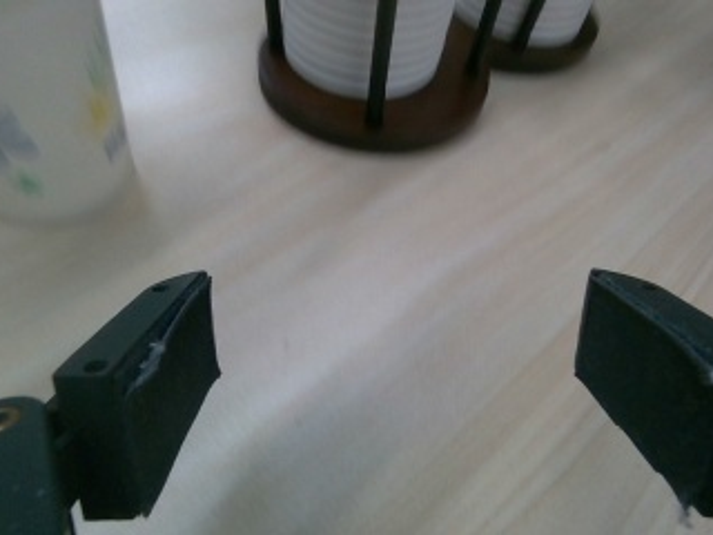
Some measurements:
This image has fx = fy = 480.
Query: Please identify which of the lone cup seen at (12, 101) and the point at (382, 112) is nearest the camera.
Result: lone cup seen at (12, 101)
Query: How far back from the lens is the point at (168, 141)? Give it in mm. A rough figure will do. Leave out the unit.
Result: 191
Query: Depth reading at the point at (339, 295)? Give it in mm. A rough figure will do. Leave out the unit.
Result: 161
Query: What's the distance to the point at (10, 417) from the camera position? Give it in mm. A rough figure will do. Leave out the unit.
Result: 60
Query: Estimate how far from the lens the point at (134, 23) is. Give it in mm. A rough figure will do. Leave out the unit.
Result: 233
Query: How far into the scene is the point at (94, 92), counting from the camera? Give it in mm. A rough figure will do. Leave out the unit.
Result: 138
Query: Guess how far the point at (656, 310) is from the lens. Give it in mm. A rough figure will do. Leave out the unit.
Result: 77
